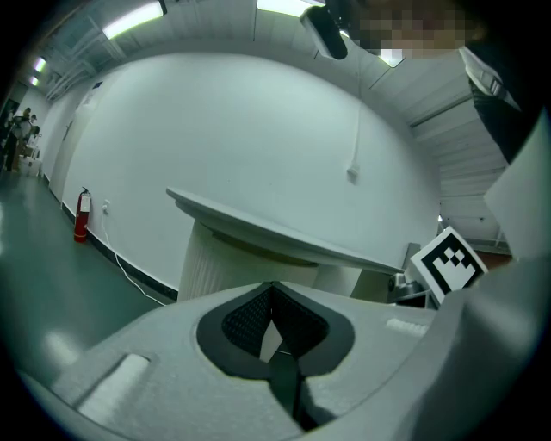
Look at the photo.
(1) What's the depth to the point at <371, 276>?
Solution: 0.499 m
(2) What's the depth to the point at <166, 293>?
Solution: 0.683 m
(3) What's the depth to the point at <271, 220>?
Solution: 0.772 m
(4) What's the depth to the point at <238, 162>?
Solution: 0.741 m
